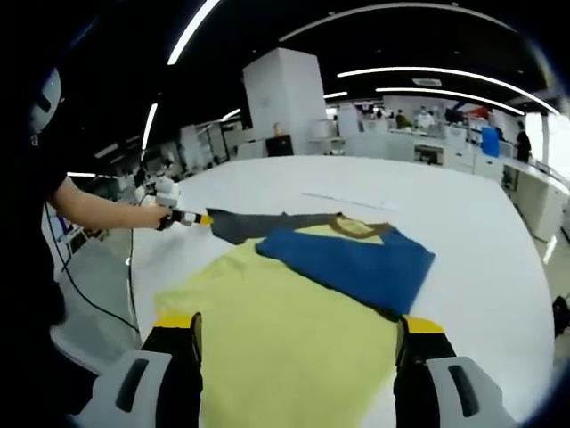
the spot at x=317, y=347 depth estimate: 18cm
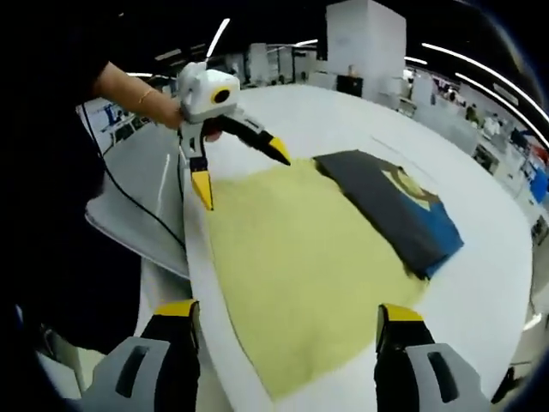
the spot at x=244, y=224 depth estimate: 27cm
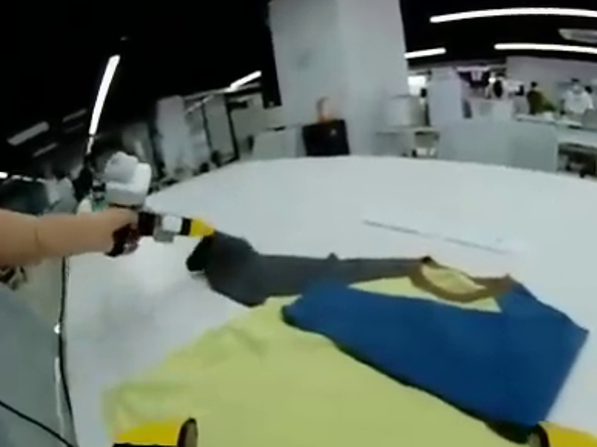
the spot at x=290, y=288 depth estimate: 43cm
